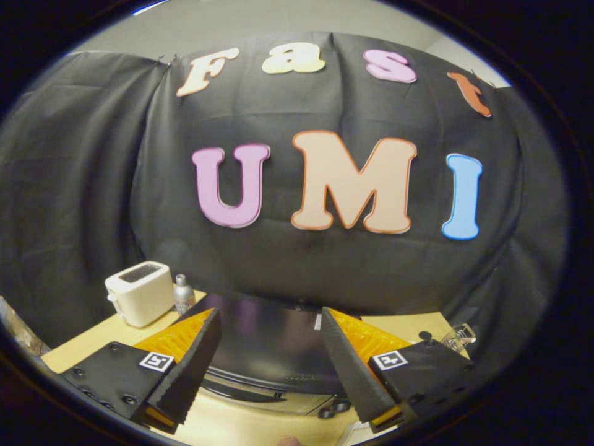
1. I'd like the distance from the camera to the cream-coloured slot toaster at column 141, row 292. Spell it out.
thirty-nine centimetres
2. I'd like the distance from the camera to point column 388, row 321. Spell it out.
fifty-five centimetres
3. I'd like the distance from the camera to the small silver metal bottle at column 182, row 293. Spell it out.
forty-four centimetres
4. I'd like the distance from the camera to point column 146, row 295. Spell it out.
forty centimetres
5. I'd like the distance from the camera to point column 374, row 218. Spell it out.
fifty-six centimetres
